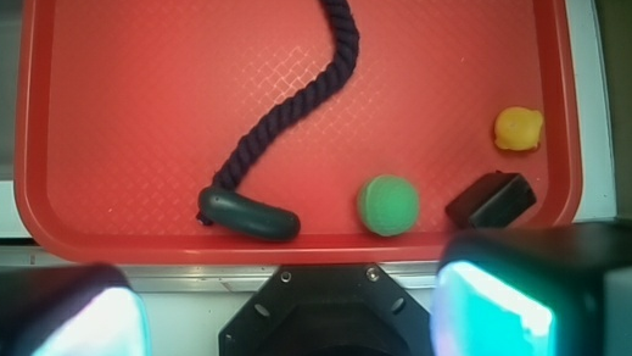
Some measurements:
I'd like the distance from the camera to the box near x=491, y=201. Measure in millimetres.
246 millimetres
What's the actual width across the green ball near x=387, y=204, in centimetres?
4.1 centimetres
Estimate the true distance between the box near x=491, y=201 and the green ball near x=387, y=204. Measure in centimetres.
6.4 centimetres
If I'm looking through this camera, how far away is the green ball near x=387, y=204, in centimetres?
26.6 centimetres
